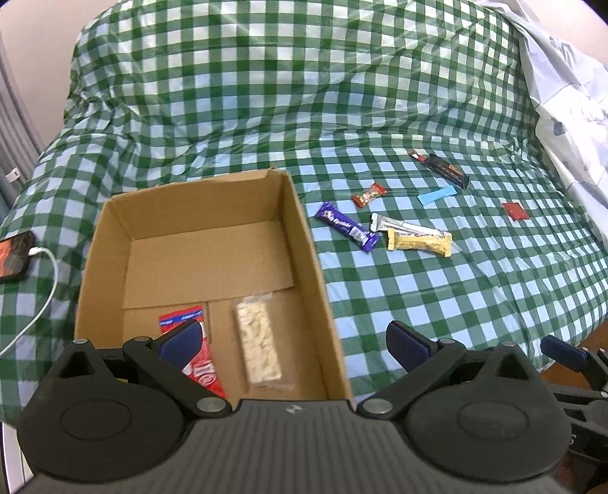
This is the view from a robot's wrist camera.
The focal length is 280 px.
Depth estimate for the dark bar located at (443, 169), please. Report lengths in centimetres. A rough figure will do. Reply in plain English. The camera is separated from the dark bar located at (443, 169) by 58 centimetres.
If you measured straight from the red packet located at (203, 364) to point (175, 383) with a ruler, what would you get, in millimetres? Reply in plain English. The Euclidean distance from the red packet located at (203, 364) to point (175, 383) measures 283 millimetres.
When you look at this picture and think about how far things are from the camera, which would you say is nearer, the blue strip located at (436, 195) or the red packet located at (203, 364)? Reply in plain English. Looking at the blue strip located at (436, 195) and the red packet located at (203, 364), what sits nearer the lens is the red packet.
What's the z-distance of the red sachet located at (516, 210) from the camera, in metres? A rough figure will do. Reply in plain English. Relative to the camera, the red sachet located at (516, 210) sits at a depth of 0.54 metres.
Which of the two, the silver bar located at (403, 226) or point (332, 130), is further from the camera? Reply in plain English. Depth comparison of the silver bar located at (403, 226) and point (332, 130): the farther is point (332, 130).
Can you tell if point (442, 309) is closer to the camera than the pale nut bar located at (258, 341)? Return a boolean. false
